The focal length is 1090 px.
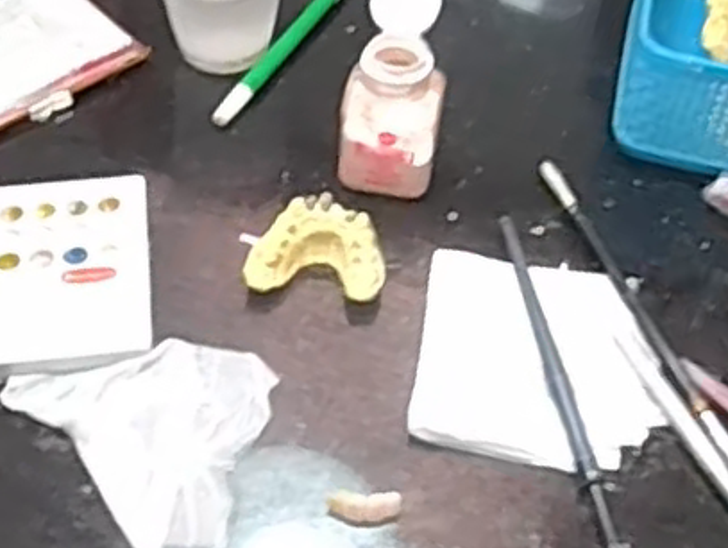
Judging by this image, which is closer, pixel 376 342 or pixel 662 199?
pixel 376 342

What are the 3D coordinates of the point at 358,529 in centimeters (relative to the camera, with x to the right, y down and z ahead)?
(-0.2, 9.1, 39.3)

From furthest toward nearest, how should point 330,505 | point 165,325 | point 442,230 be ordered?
point 442,230, point 165,325, point 330,505

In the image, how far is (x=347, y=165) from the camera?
0.484 metres

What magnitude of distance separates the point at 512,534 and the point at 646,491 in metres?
0.054

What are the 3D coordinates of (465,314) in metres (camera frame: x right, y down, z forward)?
(0.042, 0.016, 0.447)

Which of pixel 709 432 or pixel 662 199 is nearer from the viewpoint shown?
pixel 709 432

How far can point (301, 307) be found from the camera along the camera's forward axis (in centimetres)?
45.6

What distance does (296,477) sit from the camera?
0.406 meters

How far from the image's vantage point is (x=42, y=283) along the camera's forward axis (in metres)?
0.442

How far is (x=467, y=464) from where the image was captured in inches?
16.17

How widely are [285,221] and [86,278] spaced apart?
0.084m

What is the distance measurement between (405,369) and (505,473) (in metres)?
0.057

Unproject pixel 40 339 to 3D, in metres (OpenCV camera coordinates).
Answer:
(-0.126, 0.025, 0.427)

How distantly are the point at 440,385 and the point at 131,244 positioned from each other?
0.472ft

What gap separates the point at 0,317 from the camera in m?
0.432

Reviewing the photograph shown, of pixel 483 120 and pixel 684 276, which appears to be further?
pixel 483 120

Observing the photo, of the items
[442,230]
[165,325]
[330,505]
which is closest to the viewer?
[330,505]

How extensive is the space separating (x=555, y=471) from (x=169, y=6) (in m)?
0.285

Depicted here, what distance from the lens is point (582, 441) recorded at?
1.350ft

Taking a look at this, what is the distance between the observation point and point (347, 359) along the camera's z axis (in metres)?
0.439

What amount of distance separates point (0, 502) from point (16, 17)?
262 millimetres

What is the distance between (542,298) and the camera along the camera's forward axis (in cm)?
45.4
